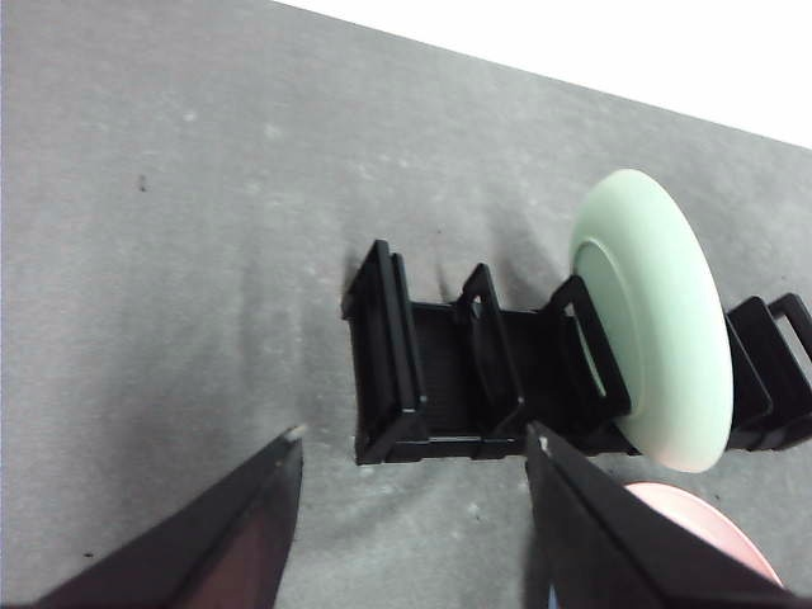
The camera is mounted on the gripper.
**I need to center on the pink plate at (693, 513). Shift left or right? Tell me briefly.**
I'd say right.

**I need to center on the green plate at (654, 317). Shift left or right? Tell me briefly.**
I'd say right.

**vertical offset, wrist-cam image, gripper line to the pink plate at (693, 513)
In inches, please. Tell me briefly.**
8.3 inches down relative to the gripper axis.

**What's the depth to the green plate at (654, 317)? In inches, please. Tell me briefly.**
Approximately 12.1 inches.

**How much farther forward along the gripper's axis is the pink plate at (693, 513) than the fingertips? In inches, please. Tell me briefly.**
9.0 inches along the approach axis.

